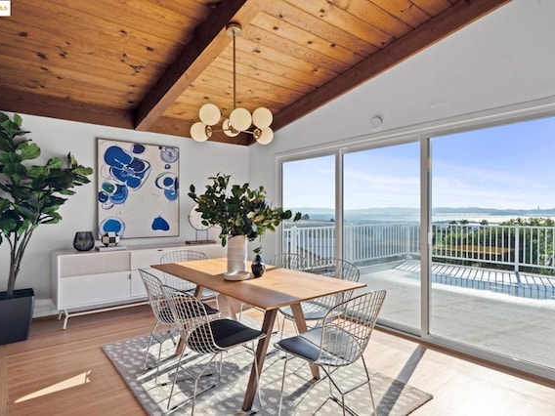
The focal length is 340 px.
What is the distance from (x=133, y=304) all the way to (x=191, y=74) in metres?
2.78

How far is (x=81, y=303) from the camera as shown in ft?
12.3

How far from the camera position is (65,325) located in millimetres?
3686

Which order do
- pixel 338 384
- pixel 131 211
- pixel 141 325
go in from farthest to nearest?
pixel 131 211, pixel 141 325, pixel 338 384

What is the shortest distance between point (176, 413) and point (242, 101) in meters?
3.57

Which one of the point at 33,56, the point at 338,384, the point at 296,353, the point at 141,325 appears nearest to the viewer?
the point at 296,353

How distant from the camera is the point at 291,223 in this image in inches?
201

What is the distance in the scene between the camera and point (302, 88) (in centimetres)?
428

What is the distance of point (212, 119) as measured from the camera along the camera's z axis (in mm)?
2687

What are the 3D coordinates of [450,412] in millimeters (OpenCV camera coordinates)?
(1119, 1320, 2209)

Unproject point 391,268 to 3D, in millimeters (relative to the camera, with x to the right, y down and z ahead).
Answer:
(1269, 669, 3810)

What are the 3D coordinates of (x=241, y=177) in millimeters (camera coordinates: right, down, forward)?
(-590, -511, 5636)

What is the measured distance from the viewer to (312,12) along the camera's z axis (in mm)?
2867

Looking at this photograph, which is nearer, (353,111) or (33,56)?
(33,56)

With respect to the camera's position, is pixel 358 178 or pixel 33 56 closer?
pixel 33 56

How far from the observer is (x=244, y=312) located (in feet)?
14.2

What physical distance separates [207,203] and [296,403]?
5.05ft

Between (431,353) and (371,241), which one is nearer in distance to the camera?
(431,353)

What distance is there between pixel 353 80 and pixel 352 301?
9.06 ft

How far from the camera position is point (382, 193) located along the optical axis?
3.87m

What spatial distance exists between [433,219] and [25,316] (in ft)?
13.6

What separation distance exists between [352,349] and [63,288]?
10.3ft

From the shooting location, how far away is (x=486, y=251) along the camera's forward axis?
3045mm
